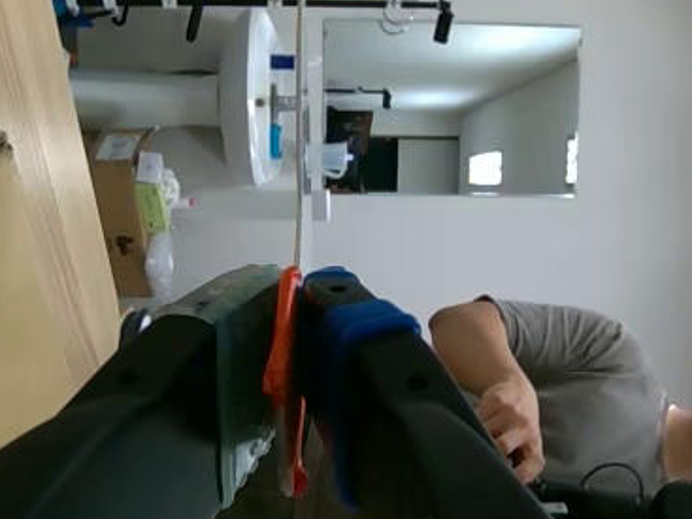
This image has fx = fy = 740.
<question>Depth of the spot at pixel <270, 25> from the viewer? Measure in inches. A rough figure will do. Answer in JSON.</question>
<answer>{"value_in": 90}</answer>
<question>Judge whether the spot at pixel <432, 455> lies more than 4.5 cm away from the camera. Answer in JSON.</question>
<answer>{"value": true}</answer>
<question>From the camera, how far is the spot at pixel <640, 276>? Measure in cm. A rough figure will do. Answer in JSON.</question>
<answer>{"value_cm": 250}</answer>
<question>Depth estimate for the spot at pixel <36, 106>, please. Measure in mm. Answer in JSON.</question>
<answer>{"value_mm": 464}</answer>
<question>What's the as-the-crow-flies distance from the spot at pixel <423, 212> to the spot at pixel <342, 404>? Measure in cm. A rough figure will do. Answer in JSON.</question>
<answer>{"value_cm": 243}</answer>
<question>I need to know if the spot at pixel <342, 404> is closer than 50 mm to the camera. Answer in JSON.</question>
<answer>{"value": false}</answer>
